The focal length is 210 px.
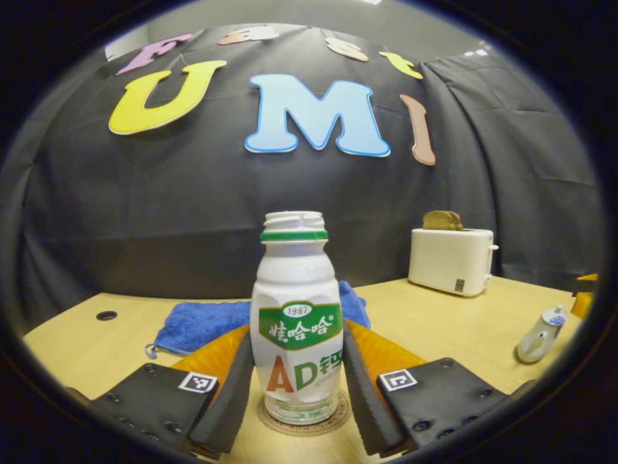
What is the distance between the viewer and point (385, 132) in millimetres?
487

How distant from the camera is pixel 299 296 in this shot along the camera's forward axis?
0.308 feet

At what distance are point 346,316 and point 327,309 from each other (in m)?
0.240

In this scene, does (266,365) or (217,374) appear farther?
(266,365)

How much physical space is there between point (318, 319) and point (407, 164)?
578 millimetres

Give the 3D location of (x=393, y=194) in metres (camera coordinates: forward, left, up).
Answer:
(0.499, -0.225, 0.111)

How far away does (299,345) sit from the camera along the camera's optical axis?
8.9 cm

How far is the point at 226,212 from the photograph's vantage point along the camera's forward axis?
0.392 metres

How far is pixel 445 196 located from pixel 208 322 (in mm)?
758

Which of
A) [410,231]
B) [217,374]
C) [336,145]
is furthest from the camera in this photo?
[410,231]

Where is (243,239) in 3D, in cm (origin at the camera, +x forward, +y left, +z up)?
(40.3, 13.6, -1.7)

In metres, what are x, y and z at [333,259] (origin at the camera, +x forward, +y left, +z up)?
(0.467, -0.058, -0.072)

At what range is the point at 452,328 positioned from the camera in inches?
9.52

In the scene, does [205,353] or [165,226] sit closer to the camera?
[205,353]

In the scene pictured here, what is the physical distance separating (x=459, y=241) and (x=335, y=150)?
37.4 centimetres

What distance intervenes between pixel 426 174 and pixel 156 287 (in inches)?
32.83

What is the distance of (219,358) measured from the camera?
8.2 cm

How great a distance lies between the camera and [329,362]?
9.4 cm

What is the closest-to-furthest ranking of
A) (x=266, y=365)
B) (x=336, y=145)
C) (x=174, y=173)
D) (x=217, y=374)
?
1. (x=217, y=374)
2. (x=266, y=365)
3. (x=174, y=173)
4. (x=336, y=145)

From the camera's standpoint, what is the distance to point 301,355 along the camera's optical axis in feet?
0.289

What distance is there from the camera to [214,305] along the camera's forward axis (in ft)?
1.057

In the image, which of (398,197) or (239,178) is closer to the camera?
(239,178)

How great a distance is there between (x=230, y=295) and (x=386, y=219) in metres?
0.432
